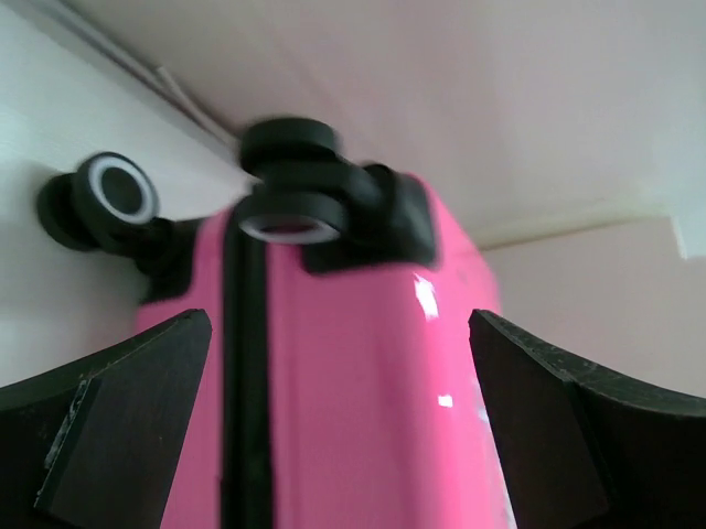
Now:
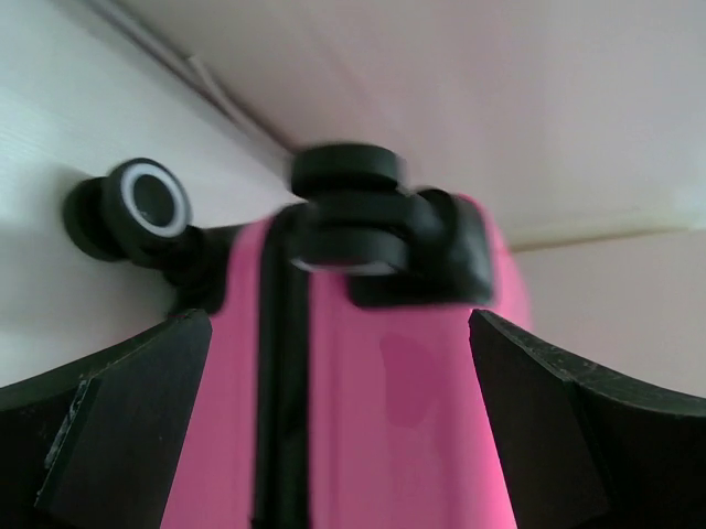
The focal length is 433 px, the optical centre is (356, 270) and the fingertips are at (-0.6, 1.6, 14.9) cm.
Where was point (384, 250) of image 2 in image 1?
[323, 210]
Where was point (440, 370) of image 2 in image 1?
[388, 328]
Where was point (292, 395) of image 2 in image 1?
[254, 361]
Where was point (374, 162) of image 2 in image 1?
[312, 134]
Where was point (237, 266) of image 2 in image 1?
[202, 251]
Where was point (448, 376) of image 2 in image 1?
[395, 332]
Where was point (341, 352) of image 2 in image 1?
[298, 318]
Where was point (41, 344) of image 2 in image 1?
[23, 327]
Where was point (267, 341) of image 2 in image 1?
[230, 312]
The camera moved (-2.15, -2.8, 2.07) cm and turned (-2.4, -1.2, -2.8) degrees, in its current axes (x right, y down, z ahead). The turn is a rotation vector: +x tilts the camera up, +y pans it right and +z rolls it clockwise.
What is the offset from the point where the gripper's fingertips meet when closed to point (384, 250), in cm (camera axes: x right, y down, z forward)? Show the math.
Match in image 1: (323, 210)
Lens distortion: small
Corrected for the turn = (323, 210) rotated by (2.4, 1.2, 2.8) degrees = (335, 190)
Parallax in y = 190 - 250 = -60 px
Pixels from centre = 190 - 270 = -80 px
Depth = (focal length * move down - pixels from centre * move ahead) / parallax = (433 * (-2.8) - (-80) * 2.07) / (-60) = (-1212.4 - (-165.6)) / (-60) = -1046.8 / (-60) = 17.4 cm
Right of the camera = (x - centre x) * depth / focal length = (384 - 356) * 17.4 / 433 = 1.1 cm
Down from the camera = (y - centre y) * depth / focal length = (250 - 270) * 17.4 / 433 = -0.8 cm
From the fingertips = (right, down, depth) - fingertips = (1.1, -0.8, 17.4) - (-0.6, 1.6, 14.9) = (1.7, -2.4, 2.5) cm
If I closed now, would that point be between the fingertips? no
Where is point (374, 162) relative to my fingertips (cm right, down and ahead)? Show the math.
Match in image 1: (312, 134)
Lens distortion: small
Corrected for the turn = (312, 134) rotated by (2.4, 1.2, 2.8) degrees = (328, 112)
Parallax in y = 112 - 162 = -50 px
Pixels from centre = 112 - 270 = -158 px
Depth = (focal length * move down - pixels from centre * move ahead) / parallax = (433 * (-2.8) - (-158) * 2.07) / (-50) = (-1212.4 - (-327.06)) / (-50) = -885.34 / (-50) = 17.7 cm
Right of the camera = (x - centre x) * depth / focal length = (374 - 356) * 17.7 / 433 = 0.7 cm
Down from the camera = (y - centre y) * depth / focal length = (162 - 270) * 17.7 / 433 = -4.4 cm
From the fingertips = (right, down, depth) - fingertips = (0.7, -4.4, 17.7) - (-0.6, 1.6, 14.9) = (1.3, -6.0, 2.8) cm
If I closed now, would that point be between the fingertips? no
